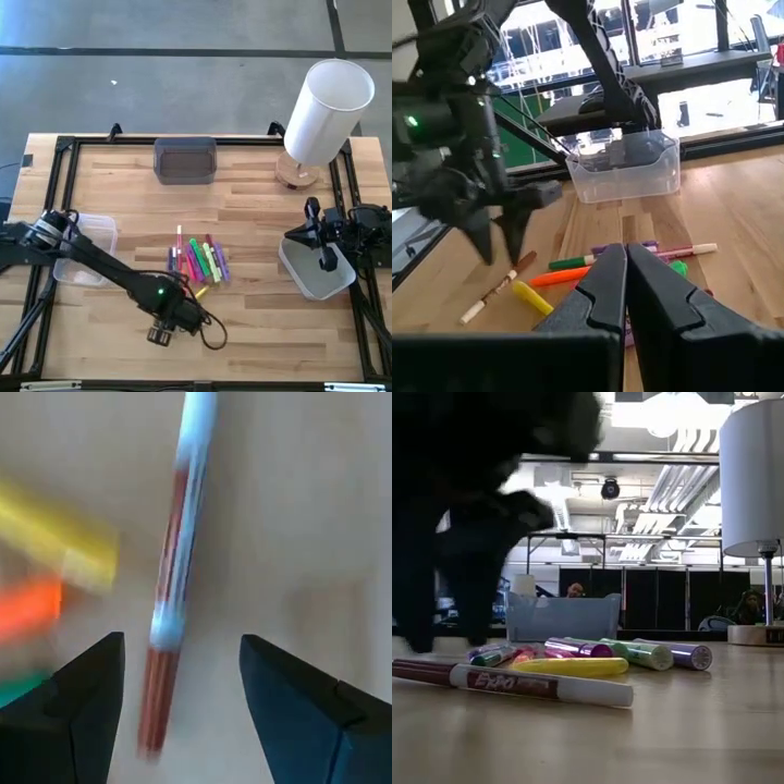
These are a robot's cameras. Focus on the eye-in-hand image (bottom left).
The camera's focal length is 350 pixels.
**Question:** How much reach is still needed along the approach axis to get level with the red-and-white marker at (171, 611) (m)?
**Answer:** 0.015 m

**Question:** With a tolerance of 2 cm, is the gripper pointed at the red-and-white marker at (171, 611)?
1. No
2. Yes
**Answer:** 2.

